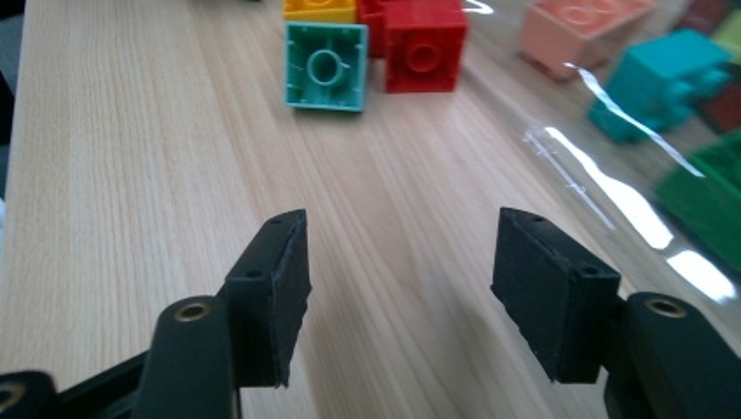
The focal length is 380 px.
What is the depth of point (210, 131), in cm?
15.7
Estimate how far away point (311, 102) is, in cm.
15.5
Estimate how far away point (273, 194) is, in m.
0.14
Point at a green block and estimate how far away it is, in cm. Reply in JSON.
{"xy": [701, 199], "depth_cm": 11.7}
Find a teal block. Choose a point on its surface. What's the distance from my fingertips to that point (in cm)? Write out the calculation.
Where the fingertips would meet: at (399, 238), depth ≈ 11.2 cm
Teal block: at (325, 46), depth ≈ 15.0 cm
Forward = object depth - fingertip depth = 15.0 - 11.2 = 3.8 cm
Right of the fingertips ≈ -2.6 cm
Down from the fingertips ≈ -7.4 cm
Total distance = √(forward² + right² + down²) = √(3.8² + (-2.6)² + (-7.4)²) = 8.7 cm
